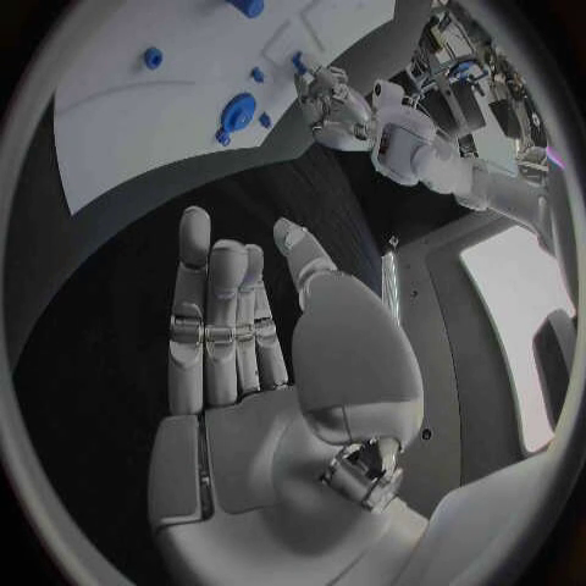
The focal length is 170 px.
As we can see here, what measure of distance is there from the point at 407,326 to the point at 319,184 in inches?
58.27

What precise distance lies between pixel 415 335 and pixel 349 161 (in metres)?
2.349

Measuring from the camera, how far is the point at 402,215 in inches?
88.16

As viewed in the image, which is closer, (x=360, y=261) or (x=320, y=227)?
(x=320, y=227)

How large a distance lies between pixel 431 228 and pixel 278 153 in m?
2.880

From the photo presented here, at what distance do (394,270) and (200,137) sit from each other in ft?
8.608

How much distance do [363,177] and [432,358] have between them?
2.389 m

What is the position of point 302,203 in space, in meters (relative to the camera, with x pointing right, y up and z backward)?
(0.103, 0.550, -1.186)

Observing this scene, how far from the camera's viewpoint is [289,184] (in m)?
1.128

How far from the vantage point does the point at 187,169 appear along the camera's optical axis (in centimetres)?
22.7

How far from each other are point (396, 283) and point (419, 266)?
387mm

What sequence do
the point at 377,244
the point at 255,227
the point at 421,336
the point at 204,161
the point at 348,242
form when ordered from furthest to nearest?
1. the point at 377,244
2. the point at 348,242
3. the point at 421,336
4. the point at 255,227
5. the point at 204,161

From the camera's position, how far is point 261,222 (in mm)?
841

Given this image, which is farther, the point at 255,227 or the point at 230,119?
the point at 255,227

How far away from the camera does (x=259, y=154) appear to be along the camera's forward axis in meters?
0.401

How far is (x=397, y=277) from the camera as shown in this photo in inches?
79.07

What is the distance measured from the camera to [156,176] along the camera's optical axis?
0.581ft

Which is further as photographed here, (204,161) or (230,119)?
(204,161)

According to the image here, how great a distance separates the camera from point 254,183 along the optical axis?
86.0 cm

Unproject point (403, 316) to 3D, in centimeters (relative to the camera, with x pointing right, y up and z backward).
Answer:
(126.0, -21.0, -153.7)

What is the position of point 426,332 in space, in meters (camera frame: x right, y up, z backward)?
(1.301, -0.301, -1.207)

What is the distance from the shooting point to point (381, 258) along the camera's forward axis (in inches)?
105.08

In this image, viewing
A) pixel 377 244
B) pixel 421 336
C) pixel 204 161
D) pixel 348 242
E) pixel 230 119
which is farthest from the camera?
pixel 377 244
